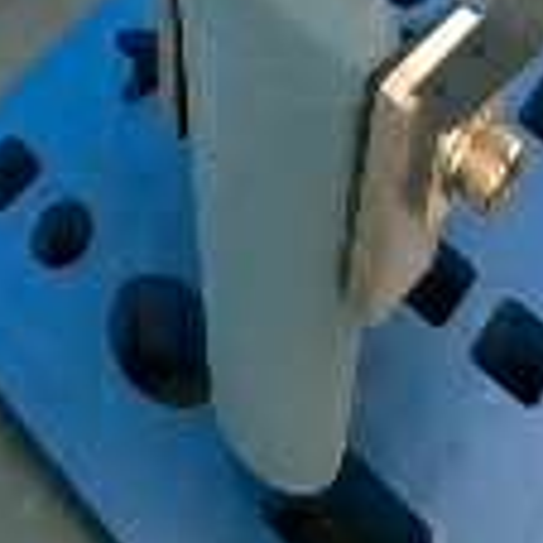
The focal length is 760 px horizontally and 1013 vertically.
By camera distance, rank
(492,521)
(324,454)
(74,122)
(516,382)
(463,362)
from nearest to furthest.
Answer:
(324,454) < (492,521) < (463,362) < (516,382) < (74,122)

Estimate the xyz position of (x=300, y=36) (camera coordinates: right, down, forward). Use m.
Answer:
(0.004, -0.026, 0.114)

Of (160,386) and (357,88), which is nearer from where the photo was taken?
(357,88)

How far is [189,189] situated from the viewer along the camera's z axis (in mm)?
265

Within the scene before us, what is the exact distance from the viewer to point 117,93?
0.941 feet

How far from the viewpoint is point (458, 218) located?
0.254 metres

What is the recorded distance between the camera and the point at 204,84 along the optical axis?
0.124 metres

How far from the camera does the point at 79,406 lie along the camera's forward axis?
0.228 meters

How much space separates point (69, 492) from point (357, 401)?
0.306ft

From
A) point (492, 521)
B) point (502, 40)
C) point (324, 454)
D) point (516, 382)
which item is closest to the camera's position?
point (502, 40)

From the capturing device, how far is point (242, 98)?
11.7 cm

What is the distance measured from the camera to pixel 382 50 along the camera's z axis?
11.5 cm

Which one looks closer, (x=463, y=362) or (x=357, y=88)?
(x=357, y=88)

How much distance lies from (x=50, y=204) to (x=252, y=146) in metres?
0.161

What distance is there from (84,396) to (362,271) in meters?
0.128

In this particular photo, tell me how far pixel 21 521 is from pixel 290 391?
0.488ft

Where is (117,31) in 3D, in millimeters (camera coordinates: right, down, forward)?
(-61, -72, 302)

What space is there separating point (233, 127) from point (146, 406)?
4.72 inches

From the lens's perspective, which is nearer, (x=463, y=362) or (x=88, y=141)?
(x=463, y=362)

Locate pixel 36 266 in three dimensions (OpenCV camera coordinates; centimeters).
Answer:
(-8.0, -0.1, 25.2)

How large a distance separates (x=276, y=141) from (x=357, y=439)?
0.385 ft

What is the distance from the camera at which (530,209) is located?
255 millimetres

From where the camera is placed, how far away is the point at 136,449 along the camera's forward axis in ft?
0.725
